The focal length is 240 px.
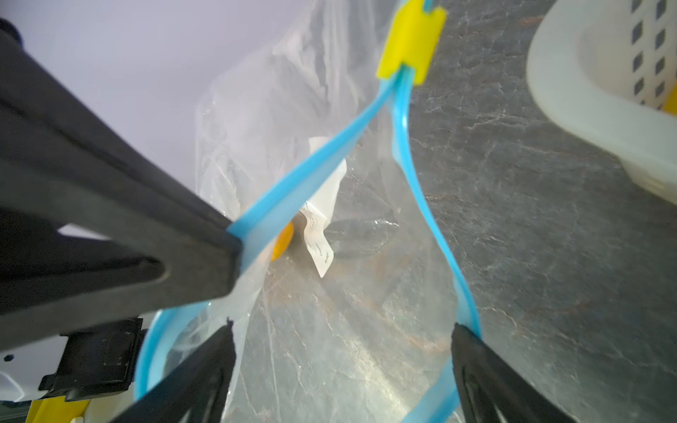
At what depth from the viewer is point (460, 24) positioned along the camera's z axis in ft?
0.809

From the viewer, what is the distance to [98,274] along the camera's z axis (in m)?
0.061

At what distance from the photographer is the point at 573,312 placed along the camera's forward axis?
0.441 feet

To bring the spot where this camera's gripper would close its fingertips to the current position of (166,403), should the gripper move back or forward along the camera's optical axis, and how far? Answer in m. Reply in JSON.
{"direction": "back", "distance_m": 0.035}

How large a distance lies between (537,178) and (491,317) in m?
0.094

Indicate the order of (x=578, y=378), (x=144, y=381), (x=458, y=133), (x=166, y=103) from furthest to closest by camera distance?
(x=166, y=103), (x=458, y=133), (x=578, y=378), (x=144, y=381)

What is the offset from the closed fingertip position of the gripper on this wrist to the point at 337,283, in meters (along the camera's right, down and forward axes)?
(-0.003, 0.026, 0.147)

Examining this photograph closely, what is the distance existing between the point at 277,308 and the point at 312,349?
0.071 meters

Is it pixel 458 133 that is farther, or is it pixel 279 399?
pixel 279 399

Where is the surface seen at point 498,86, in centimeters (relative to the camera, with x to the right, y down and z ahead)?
(13.2, -9.3, 20.1)

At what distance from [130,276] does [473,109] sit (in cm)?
24.3

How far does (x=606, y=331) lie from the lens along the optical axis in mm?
125

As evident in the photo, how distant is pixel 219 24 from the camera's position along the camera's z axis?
46.0cm

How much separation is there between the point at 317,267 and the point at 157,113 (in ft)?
1.489

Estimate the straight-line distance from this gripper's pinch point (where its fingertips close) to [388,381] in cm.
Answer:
12.4

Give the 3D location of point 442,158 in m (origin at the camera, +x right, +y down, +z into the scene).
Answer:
(0.089, -0.038, 0.213)

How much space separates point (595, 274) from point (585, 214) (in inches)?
1.31

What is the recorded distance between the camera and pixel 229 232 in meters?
0.062

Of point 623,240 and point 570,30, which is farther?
point 623,240

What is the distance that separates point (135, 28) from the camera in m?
0.400

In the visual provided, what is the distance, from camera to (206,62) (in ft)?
1.554

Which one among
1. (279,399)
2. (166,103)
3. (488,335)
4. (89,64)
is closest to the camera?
(488,335)

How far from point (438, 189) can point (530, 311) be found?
10.0 cm

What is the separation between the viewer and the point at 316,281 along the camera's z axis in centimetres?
26.0

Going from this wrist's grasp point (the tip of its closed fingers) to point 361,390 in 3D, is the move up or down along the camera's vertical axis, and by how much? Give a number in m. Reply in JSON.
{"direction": "down", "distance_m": 0.092}

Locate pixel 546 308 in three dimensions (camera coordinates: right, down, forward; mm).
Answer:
(121, 59, 142)

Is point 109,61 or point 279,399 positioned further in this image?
point 109,61
